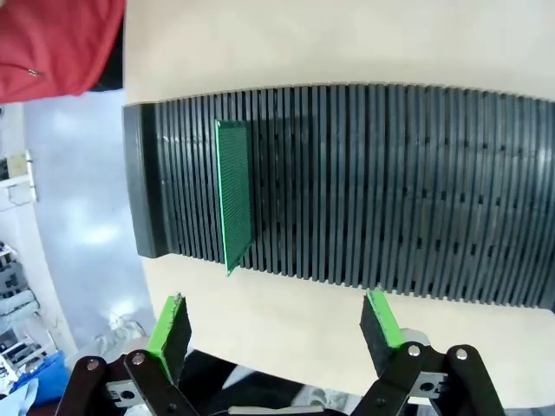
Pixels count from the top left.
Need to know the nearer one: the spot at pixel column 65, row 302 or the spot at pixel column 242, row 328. the spot at pixel column 242, row 328
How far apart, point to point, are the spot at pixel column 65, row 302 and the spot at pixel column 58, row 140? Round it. 6 ft
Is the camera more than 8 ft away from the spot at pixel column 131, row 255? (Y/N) N
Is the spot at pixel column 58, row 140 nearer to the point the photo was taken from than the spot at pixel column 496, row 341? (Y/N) N
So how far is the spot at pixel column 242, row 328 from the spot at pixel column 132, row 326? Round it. 7 ft
